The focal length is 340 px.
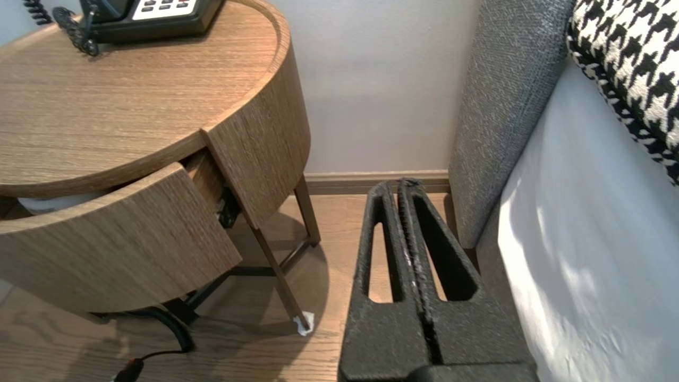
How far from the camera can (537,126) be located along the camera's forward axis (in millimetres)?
351

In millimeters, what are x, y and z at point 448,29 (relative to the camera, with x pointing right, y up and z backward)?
(180, 266, -563)

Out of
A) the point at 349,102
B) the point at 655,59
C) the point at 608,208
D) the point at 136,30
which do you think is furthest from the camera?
the point at 349,102

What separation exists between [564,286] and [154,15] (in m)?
0.519

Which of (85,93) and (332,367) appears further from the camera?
(332,367)

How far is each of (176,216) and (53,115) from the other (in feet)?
0.487

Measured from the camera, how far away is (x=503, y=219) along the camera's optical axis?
0.461 metres

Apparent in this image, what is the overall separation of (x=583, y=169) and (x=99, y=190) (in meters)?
0.408

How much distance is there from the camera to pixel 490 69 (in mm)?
422

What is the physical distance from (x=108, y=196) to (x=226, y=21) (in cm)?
22.8

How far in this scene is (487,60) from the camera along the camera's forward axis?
43.9cm

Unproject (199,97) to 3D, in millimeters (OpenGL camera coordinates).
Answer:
(-129, 86, -317)

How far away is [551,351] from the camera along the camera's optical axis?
1.283ft

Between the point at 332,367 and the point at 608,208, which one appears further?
the point at 332,367

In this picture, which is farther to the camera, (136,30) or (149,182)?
(136,30)

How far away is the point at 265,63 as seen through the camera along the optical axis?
340mm

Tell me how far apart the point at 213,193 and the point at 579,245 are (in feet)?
1.124

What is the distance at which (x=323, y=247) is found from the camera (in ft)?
3.150

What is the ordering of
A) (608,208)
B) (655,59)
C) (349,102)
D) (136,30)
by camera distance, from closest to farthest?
(655,59) → (608,208) → (136,30) → (349,102)

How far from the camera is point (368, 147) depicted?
822 millimetres

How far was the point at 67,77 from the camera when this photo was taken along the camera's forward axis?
35.8 cm

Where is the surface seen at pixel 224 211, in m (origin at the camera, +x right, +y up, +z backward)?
(-0.118, -0.021, -0.355)

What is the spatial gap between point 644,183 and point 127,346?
97.9cm
